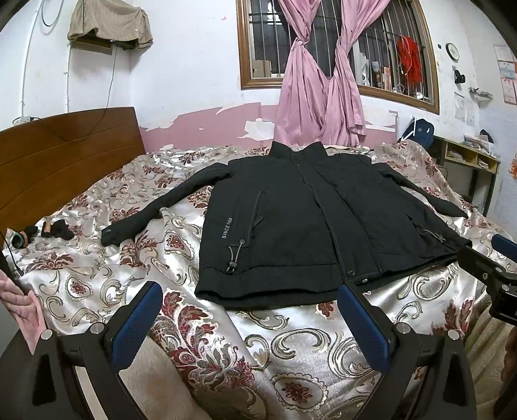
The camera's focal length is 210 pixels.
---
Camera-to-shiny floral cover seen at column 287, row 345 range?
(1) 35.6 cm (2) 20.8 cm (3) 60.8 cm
2
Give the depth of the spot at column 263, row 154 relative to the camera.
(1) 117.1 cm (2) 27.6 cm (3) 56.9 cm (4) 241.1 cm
1
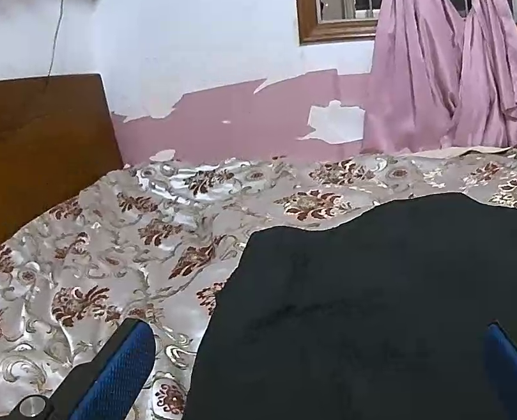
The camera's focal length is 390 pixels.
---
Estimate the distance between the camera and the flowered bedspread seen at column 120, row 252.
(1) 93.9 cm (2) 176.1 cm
1
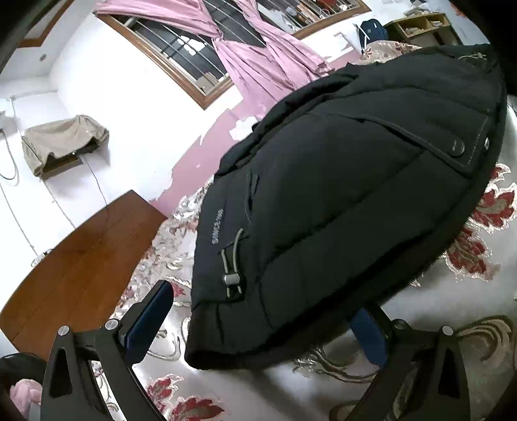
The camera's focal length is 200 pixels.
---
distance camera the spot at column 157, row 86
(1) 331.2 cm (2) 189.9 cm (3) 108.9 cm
3
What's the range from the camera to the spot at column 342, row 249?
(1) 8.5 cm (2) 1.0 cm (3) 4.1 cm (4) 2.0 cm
1
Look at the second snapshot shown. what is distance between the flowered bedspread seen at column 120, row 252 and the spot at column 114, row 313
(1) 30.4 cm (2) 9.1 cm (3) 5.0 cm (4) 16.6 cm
1
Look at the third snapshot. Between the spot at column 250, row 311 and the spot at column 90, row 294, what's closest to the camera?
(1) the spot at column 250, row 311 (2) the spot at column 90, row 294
1
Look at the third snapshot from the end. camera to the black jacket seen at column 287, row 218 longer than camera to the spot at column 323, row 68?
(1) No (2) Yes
1
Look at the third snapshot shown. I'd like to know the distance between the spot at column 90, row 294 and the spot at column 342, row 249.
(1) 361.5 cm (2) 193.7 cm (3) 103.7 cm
3
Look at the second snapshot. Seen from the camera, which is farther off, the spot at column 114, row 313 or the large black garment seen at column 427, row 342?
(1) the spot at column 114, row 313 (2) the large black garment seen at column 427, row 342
1
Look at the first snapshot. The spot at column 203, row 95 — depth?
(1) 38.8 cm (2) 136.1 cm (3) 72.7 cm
2
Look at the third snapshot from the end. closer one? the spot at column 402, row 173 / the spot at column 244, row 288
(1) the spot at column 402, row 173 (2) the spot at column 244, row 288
2
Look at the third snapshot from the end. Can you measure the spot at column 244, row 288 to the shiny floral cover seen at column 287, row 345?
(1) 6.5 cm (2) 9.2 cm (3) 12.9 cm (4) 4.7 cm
2
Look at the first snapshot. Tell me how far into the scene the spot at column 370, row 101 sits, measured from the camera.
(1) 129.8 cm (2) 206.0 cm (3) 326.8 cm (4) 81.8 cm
1
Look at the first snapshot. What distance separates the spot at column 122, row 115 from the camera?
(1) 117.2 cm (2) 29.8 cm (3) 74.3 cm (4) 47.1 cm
1
